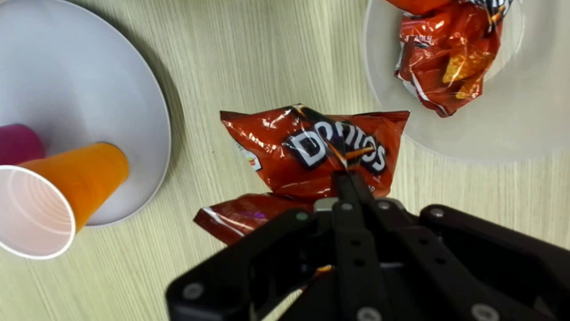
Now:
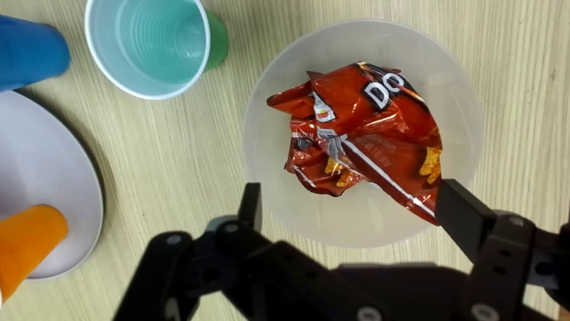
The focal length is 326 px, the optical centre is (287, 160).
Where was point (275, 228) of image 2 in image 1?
hidden
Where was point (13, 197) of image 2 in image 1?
[71, 134]
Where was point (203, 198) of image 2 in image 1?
hidden
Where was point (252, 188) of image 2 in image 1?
on the gripper
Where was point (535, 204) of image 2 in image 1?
out of view
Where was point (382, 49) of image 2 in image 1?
out of view
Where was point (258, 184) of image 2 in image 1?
on the gripper
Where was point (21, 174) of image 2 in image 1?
[80, 106]
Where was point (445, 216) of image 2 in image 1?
on the gripper
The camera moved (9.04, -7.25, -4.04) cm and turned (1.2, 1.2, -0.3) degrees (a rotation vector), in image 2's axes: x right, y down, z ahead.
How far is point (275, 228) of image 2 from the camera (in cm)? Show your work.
Match in image 1: hidden, so can't triangulate
Estimated depth ≈ 40.4 cm
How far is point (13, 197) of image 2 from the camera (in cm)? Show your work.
Match in image 1: (71, 134)
Lens distortion: small
Corrected for the turn = (71, 134) rotated by (-1.2, -1.2, 0.3) degrees = (61, 139)
Parallax in y = 139 - 197 = -58 px
Pixels from centre = 139 - 160 = -21 px
Depth = (focal length × move down - pixels from centre × move ahead) / parallax = (326 × (-7.25) - (-21) × (-4.04)) / (-58) = (-2363.5 - 84.84) / (-58) = -2448.34 / (-58) = 42.2 cm
